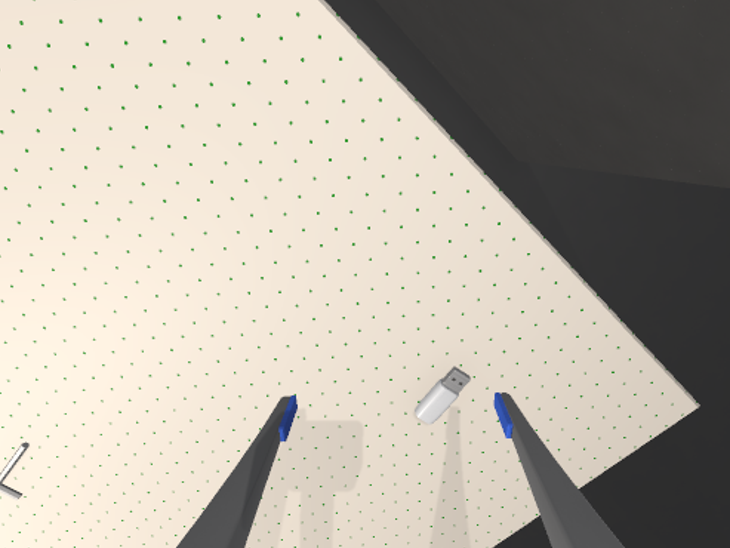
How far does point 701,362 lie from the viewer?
42.90 inches

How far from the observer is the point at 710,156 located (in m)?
0.334

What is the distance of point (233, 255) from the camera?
211mm

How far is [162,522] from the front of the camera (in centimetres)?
27.7

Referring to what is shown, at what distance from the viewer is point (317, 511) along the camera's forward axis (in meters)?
0.267

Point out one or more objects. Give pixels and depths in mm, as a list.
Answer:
- USB stick [441, 396]: 220 mm
- hex key [6, 471]: 263 mm

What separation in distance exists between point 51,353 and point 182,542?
19.7 cm

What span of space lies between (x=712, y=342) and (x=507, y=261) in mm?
1322

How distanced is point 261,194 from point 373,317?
0.289 feet

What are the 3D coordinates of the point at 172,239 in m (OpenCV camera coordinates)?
(-0.100, -0.017, 0.210)

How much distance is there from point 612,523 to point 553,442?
157.6 cm

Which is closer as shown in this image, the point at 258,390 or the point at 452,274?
the point at 452,274

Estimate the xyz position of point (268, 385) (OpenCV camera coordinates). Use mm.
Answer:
(-58, 70, 236)

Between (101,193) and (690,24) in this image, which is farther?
(690,24)

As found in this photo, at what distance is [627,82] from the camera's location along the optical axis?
0.355 m

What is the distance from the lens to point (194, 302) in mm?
221

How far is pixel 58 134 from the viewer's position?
197 millimetres
